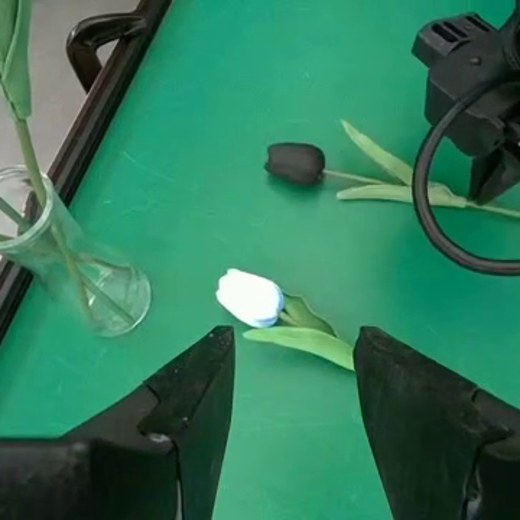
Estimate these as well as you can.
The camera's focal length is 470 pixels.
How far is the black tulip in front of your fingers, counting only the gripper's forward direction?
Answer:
11.2 inches
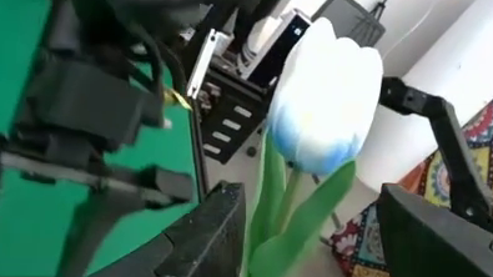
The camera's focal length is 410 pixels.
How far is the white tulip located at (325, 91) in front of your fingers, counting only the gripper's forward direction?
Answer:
1.1 inches
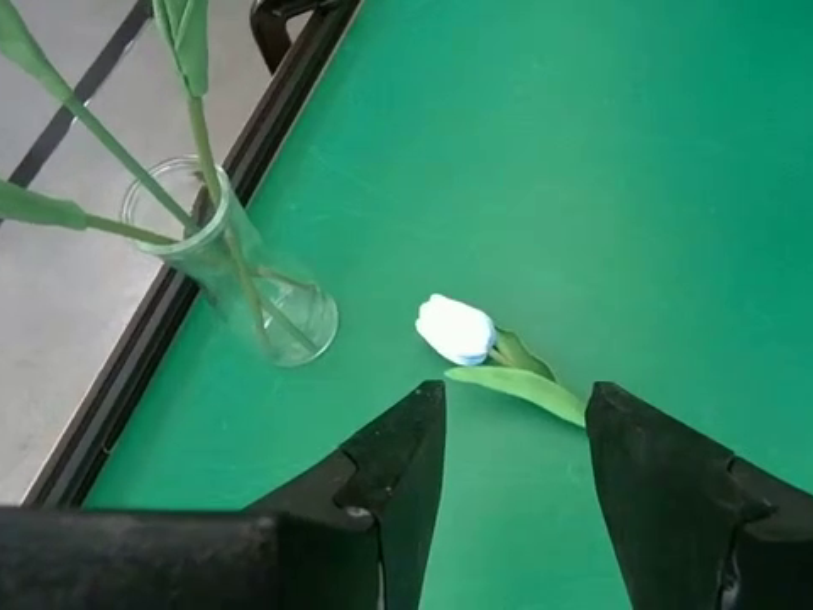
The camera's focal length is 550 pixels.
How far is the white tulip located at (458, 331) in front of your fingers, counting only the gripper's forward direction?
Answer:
8.1 inches
